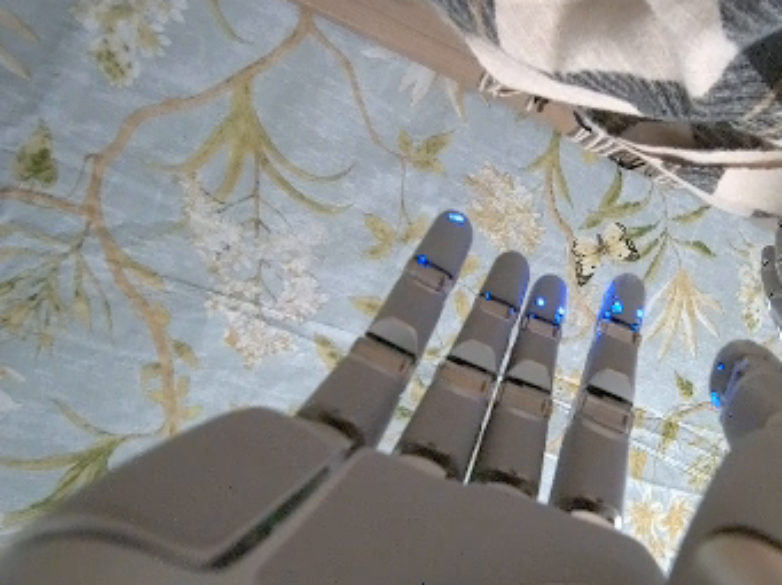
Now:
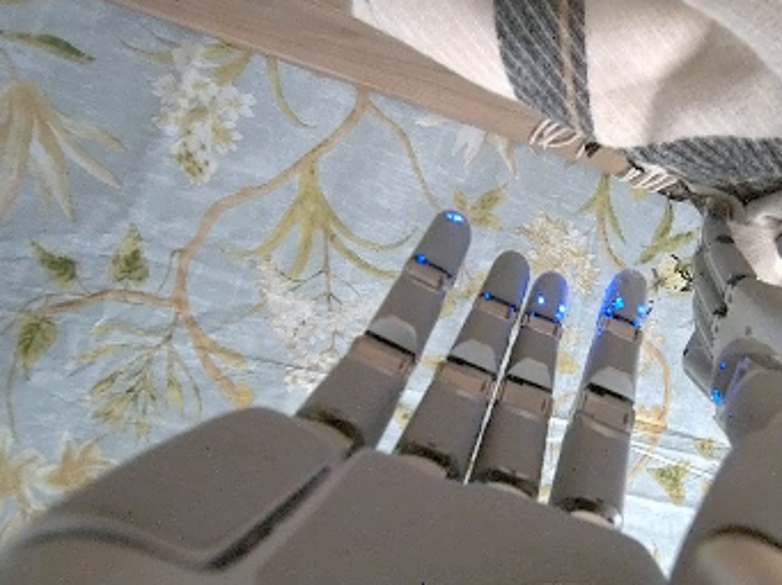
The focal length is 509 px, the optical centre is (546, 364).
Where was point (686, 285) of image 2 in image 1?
[631, 257]
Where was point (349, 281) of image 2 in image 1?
[280, 209]
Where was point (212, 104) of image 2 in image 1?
[138, 3]
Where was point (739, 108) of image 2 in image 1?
[635, 46]
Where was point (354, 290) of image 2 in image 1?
[285, 219]
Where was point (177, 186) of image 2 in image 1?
[95, 86]
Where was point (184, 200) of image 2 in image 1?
[102, 102]
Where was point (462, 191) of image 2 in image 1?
[407, 131]
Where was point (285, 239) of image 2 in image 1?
[212, 158]
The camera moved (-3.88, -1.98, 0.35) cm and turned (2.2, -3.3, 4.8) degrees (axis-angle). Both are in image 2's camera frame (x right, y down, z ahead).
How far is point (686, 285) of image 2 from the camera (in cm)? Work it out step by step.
Match in image 1: (631, 257)
Lens distortion: small, but non-square pixels can throw off triangulation
Depth ≈ 58.4 cm
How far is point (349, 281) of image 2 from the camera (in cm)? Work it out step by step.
Match in image 1: (280, 209)
Lens distortion: small, but non-square pixels can throw off triangulation
Depth ≈ 47.3 cm
